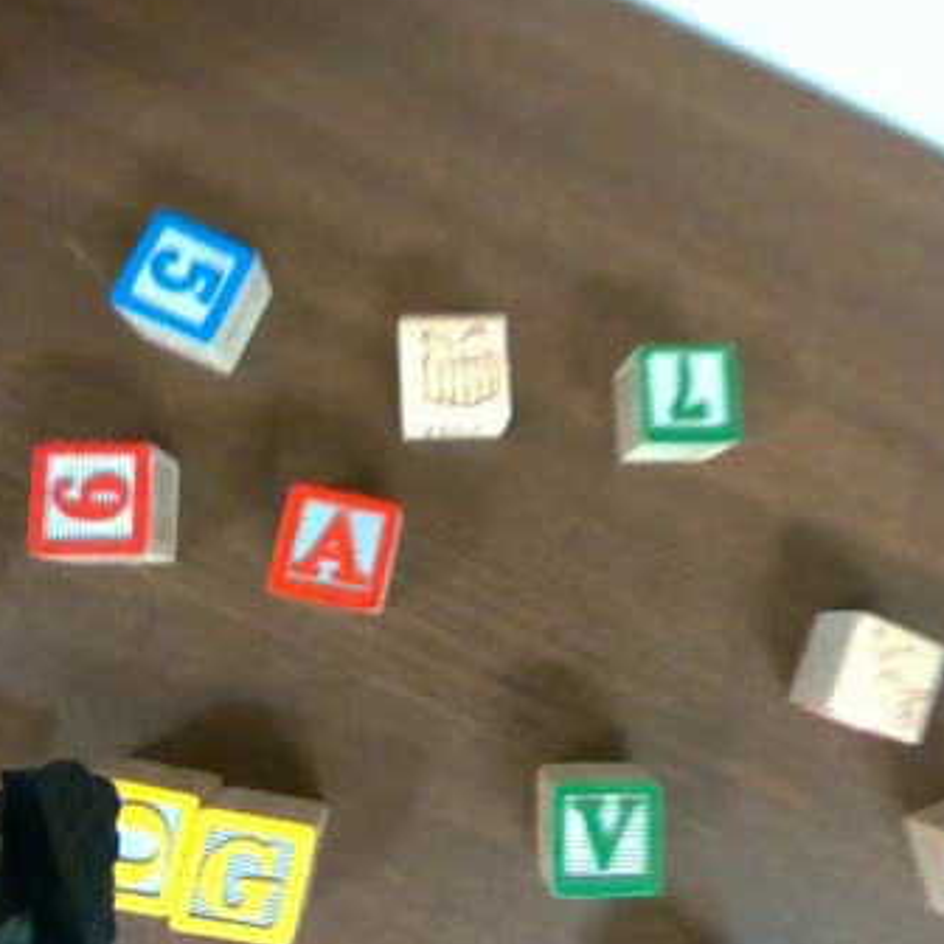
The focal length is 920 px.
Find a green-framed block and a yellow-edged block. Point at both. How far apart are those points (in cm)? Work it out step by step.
Green-framed block: at (599, 810), depth ≈ 25.6 cm
Yellow-edged block: at (257, 835), depth ≈ 24.2 cm
Difference across the image ≈ 9.2 cm
Depth difference = 25.6 - 24.2 = 1.4 cm
Distance = sqrt(difference across the image^2 + depth difference^2) = sqrt(9.2^2 + 1.4^2) = 9.3 cm
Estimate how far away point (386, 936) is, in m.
0.272
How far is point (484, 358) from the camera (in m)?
0.273
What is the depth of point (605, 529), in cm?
30.3
